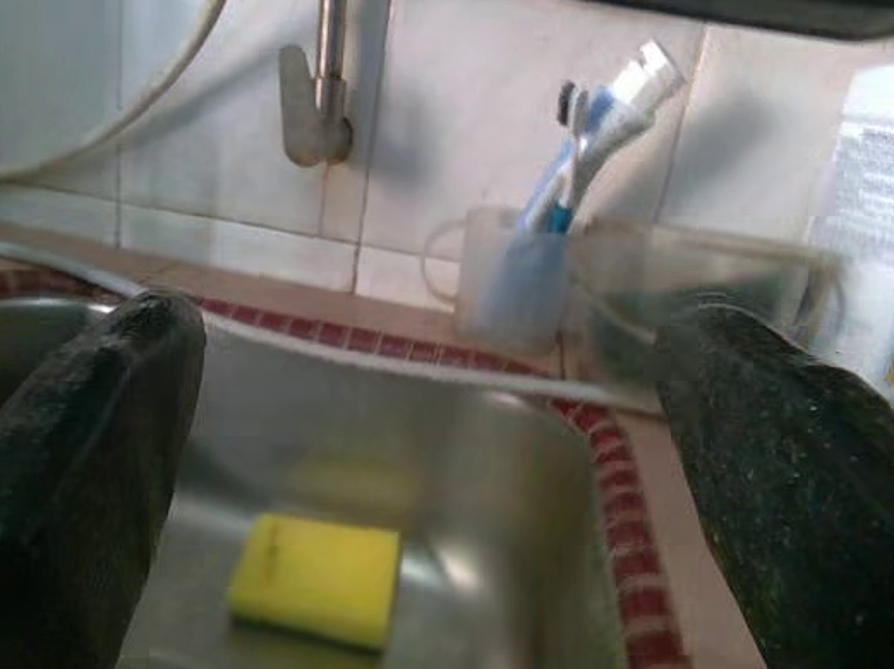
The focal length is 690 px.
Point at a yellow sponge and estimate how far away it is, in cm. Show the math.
Location: (318, 577)
Endpoints: (239, 560), (394, 595)
Size in pixels = √((394 - 239)² + (595 - 560)²) = 159 px
Real size ≈ 9.7 cm
Distance from the camera = focal length × real size / size in pixels = 690 × 9.7 / 159 = 42.1 cm
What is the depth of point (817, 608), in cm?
6.6
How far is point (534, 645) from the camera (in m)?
0.349
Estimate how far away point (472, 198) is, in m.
0.471
